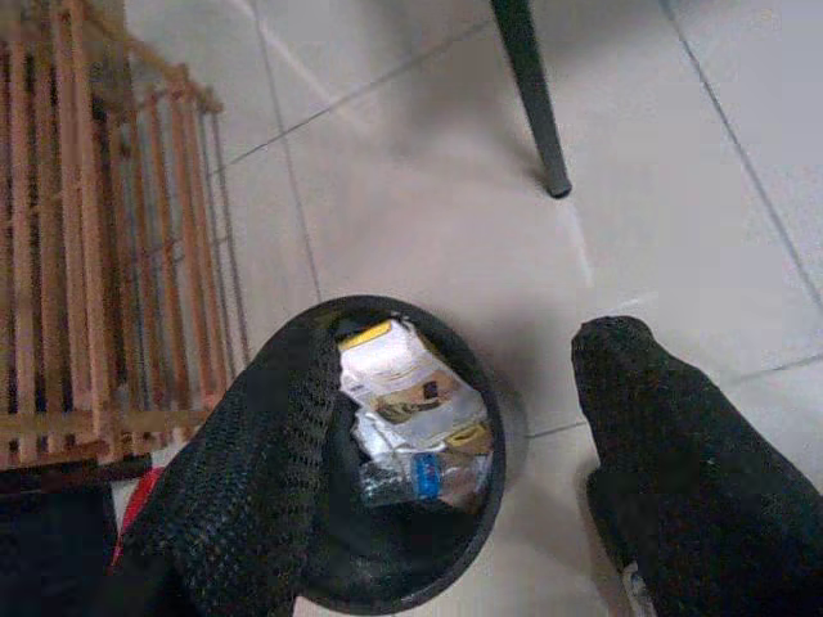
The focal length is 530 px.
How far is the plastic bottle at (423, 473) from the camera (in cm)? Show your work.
Real size ≈ 4.6 cm
Edges: (423, 499), (424, 453)
Size in the image = √((424 - 423)² + (499 - 453)²) = 46 px
Distance from the camera = focal length × real size / size in the image = 530 × 4.6 / 46 = 53.0 cm
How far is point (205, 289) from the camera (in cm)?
72.6
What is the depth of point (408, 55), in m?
0.712
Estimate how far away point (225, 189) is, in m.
0.805
